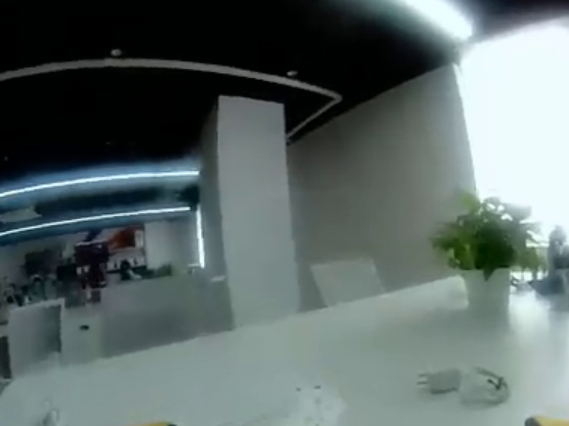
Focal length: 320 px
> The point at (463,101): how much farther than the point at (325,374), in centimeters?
155cm
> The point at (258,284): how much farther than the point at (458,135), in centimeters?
78cm
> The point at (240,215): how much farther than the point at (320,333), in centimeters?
211cm
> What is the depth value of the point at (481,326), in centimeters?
62cm
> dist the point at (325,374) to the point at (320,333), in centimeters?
28cm
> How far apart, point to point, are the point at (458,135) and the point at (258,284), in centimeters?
210cm
